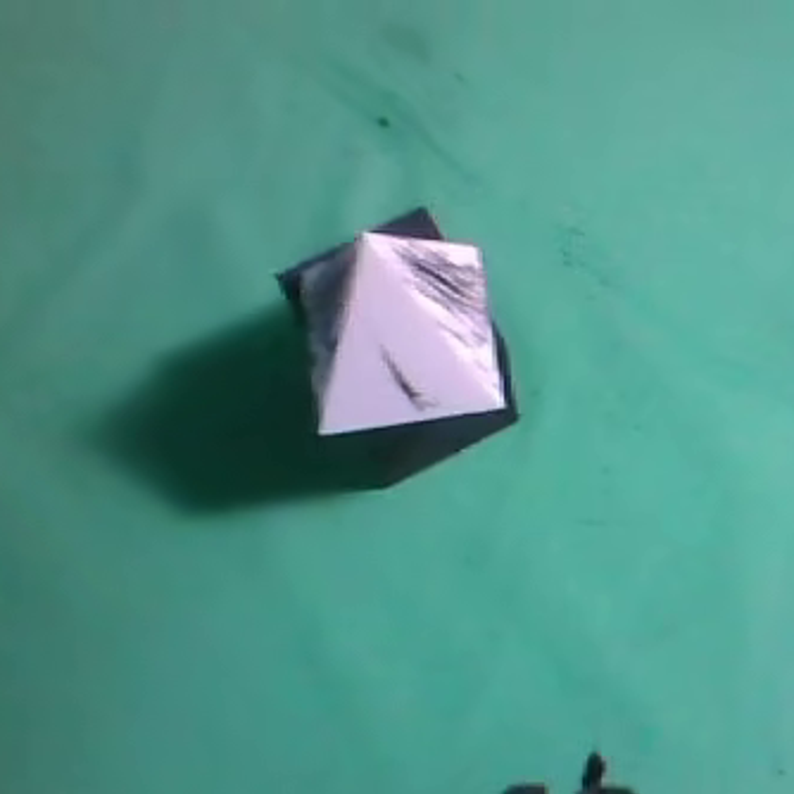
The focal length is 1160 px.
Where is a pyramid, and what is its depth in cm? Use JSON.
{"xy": [407, 350], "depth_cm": 36.4}
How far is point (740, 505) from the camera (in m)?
0.450
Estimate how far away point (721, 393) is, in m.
0.467
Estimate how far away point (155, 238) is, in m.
0.484
